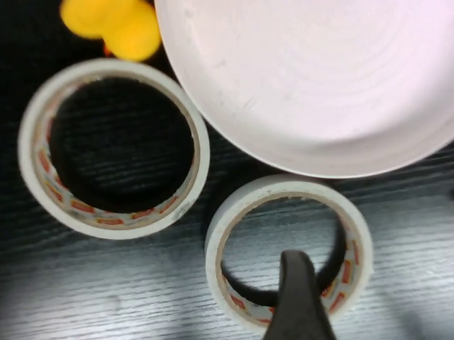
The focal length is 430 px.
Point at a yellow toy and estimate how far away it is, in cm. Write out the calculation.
Pixel: (125, 23)
Edges: (72, 30), (158, 30)
Apparent size = 158 - 72 = 86 px
Real size: about 4.1 cm
Depth = focal length * real size / apparent size = 430 * 4.1 / 86 = 20.5 cm
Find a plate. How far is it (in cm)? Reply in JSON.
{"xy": [333, 88], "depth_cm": 24.0}
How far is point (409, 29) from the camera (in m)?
0.237
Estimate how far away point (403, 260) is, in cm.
26.3
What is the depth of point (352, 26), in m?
0.234
